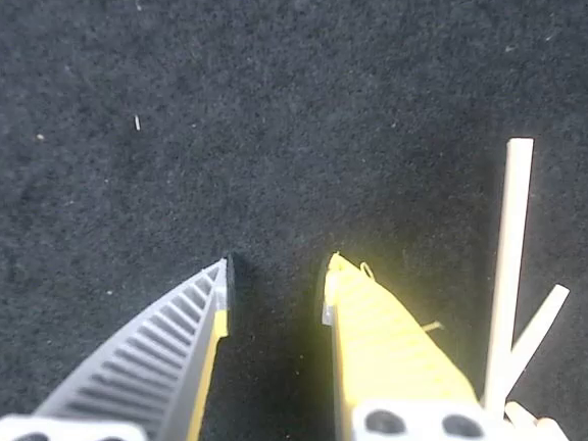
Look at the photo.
> If I'm looking through this camera, how far away is the spot at (x=234, y=82)? Round it. Say it as you would aloud.
thirteen centimetres
> Say whether the spot at (x=84, y=109) sits closer to the lens than the spot at (x=585, y=334) does.
yep
> depth from camera for the spot at (x=124, y=246)
Round it. Say it as you would aloud.
thirteen centimetres
> How far off is the spot at (x=98, y=207) from whoever took this picture? Round it. Say it as you would aloud.
thirteen centimetres
> Are the camera and the spot at (x=198, y=107) separated by more than 7 centimetres?
yep
> How far off is the spot at (x=274, y=320) from whoever took this picture? Round it. Say it as you would aloud.
fourteen centimetres
